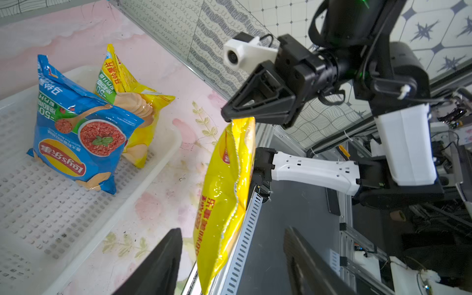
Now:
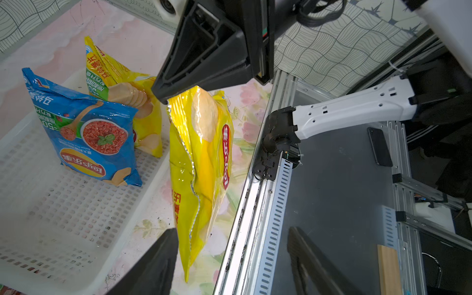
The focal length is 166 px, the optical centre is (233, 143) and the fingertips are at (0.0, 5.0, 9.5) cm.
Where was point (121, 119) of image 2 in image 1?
[125, 125]
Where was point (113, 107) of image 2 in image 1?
[122, 113]
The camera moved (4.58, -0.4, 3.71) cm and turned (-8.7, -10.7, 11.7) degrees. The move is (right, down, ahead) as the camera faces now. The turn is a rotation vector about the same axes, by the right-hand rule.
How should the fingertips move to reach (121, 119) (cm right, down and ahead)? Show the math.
Match in image 1: (125, 125)
Lens distortion: small
With the camera's turn undone = (125, 125) rotated by (8.7, 10.7, -11.7) degrees = (160, 120)
Disparity in x = 160 - 121 = 39 px
Pixels from centre = 160 - 233 = -73 px
Depth = (focal length * move right - pixels from centre * move ahead) / disparity = (166 * 4.58 - (-73) * 3.71) / 39 = (760.28 - (-270.83)) / 39 = 1031.11 / 39 = 26.4 cm
Right of the camera = (x - centre x) * depth / focal length = (121 - 233) * 26.4 / 166 = -17.8 cm
Down from the camera = (y - centre y) * depth / focal length = (119 - 143) * 26.4 / 166 = -3.8 cm
Offset = (right, down, depth) - fingertips = (-17.8, -3.8, 26.4) - (0.0, 5.0, 9.5) = (-17.8, -8.8, 16.9) cm
Between the fingers? no
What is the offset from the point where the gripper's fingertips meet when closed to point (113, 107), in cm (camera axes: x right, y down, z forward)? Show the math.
Match in image 1: (122, 113)
Lens distortion: small
With the camera's turn undone = (122, 113) rotated by (8.7, 10.7, -11.7) degrees = (154, 109)
Disparity in x = 154 - 113 = 41 px
Pixels from centre = 154 - 233 = -79 px
Depth = (focal length * move right - pixels from centre * move ahead) / disparity = (166 * 4.58 - (-79) * 3.71) / 41 = (760.28 - (-293.09)) / 41 = 1053.37 / 41 = 25.7 cm
Right of the camera ≈ -18.5 cm
Down from the camera ≈ -5.3 cm
Offset = (right, down, depth) - fingertips = (-18.5, -5.3, 25.7) - (0.0, 5.0, 9.5) = (-18.5, -10.3, 16.2) cm
Between the fingers? no
